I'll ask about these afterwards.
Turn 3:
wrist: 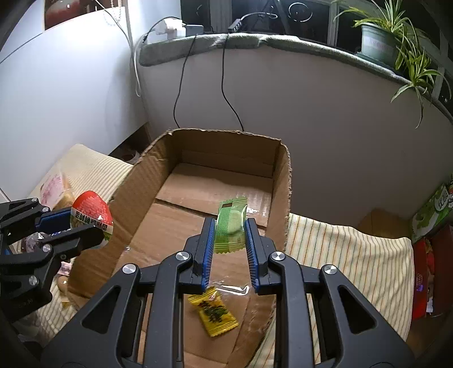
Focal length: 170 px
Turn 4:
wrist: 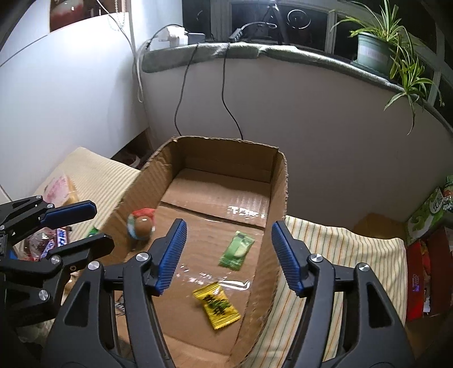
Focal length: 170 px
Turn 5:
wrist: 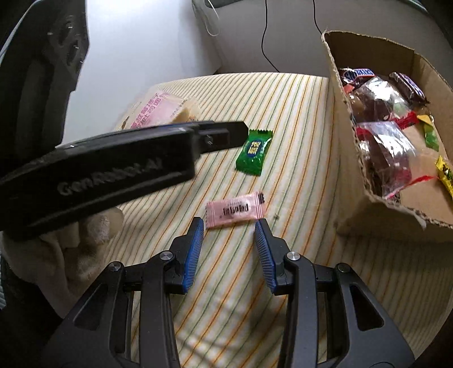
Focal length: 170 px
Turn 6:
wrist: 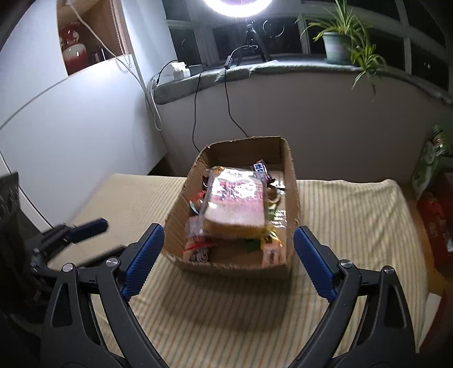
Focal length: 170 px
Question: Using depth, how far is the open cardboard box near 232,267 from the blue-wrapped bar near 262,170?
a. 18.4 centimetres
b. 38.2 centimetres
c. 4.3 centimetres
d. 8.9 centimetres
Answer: a

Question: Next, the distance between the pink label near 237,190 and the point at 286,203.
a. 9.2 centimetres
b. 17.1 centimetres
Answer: a

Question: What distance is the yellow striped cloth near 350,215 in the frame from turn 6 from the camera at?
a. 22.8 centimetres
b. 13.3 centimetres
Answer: a

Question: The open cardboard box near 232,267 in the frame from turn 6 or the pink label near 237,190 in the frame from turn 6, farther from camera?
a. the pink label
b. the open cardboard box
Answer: a

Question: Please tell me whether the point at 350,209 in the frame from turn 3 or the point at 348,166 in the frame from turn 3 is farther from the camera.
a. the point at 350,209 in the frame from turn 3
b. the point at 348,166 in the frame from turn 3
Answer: a

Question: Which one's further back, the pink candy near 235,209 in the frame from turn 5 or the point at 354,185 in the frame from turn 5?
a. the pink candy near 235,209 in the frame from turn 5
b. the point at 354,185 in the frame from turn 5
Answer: a

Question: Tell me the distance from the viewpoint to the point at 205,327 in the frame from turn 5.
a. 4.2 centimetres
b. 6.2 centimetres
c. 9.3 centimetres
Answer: c

